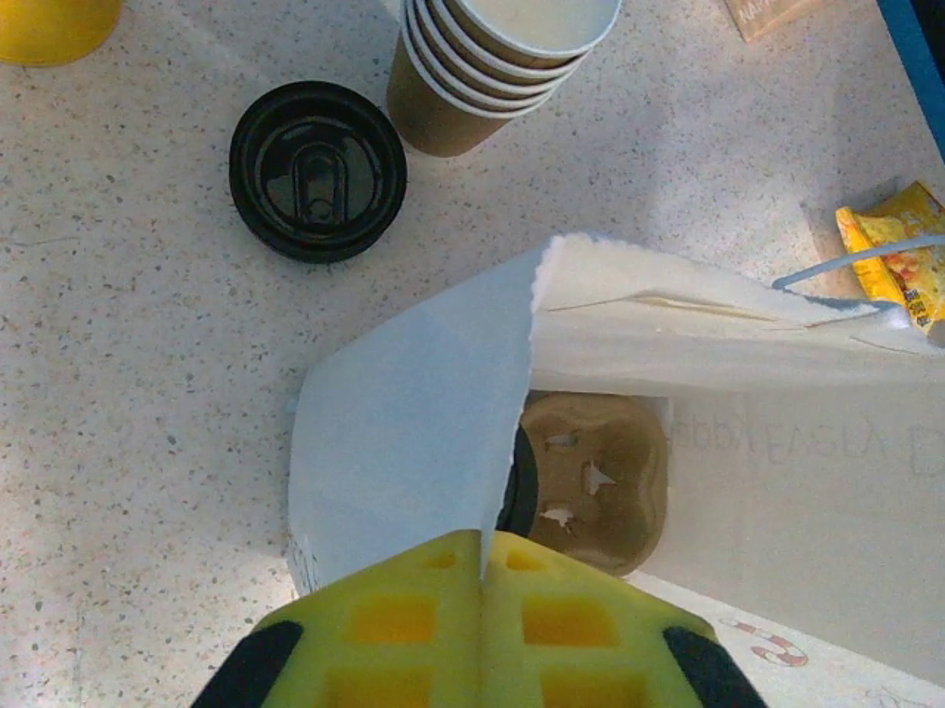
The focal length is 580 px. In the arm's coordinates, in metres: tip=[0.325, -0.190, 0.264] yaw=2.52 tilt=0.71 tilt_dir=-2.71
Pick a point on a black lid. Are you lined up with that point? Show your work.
Black lid: pixel (316, 155)
Spot straight below the gripper: (311, 466)
Offset right in the picture ≈ -0.006 m
Offset up in the picture ≈ 0.170 m
Picture right, in the arm's axes = (cos(yaw), sin(yaw)) = (cos(2.52), sin(2.52)) = (-0.813, 0.582)
Picture up, in the arm's axes = (-sin(yaw), cos(yaw)) = (-0.582, -0.813)
Move = offset right × picture right + offset up × picture up = -0.006 × (-0.813, 0.582) + 0.170 × (-0.582, -0.813) = (-0.094, -0.142) m
Target = tip + move = (0.325, -0.190) + (-0.094, -0.142) = (0.231, -0.332) m
Distance to move = √((-0.094)² + (-0.142)²) = 0.170 m
Lined up (within 0.02 m)? 0.170 ≥ 0.02, so no
